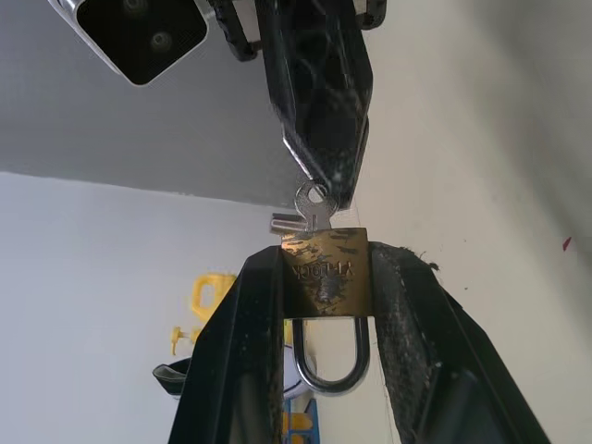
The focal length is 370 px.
Relative to the camera, pixel column 531, row 191 is deeper than pixel column 304, row 199 by 0.08 m.
The distance from the camera to pixel column 227, row 359 is 0.06 m.
Pixel column 462, row 376 and pixel column 139, row 196 sit about 0.89 m from each other.
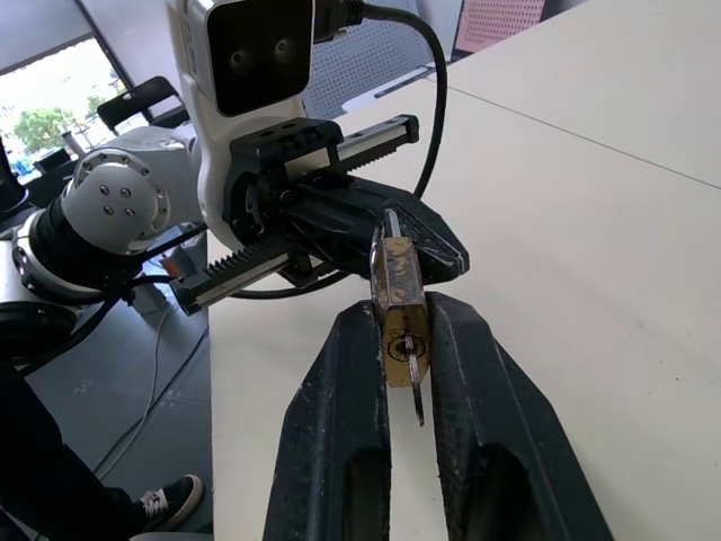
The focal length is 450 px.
Relative to the camera, pixel column 37, row 354 is deeper than pixel column 222, row 118 by 0.13 m.
The distance from the camera to pixel column 397, row 366 is 0.09 m.
Pixel column 185, row 293 and pixel column 660, row 522 sit about 0.21 m from each other.
